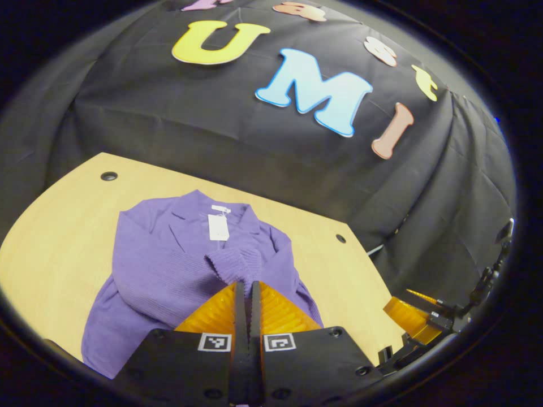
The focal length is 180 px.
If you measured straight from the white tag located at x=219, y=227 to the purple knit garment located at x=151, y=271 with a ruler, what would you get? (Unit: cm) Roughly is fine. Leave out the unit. 23
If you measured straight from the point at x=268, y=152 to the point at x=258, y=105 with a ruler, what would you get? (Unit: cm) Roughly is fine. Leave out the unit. 20
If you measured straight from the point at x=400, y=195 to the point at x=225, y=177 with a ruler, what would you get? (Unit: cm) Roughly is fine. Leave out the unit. 79
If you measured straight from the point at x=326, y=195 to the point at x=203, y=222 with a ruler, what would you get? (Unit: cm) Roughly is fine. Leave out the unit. 51
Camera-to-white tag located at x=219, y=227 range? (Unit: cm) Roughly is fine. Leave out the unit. 45
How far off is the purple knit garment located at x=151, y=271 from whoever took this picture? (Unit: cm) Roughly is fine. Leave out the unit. 23
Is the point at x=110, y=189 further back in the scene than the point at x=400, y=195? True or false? False.
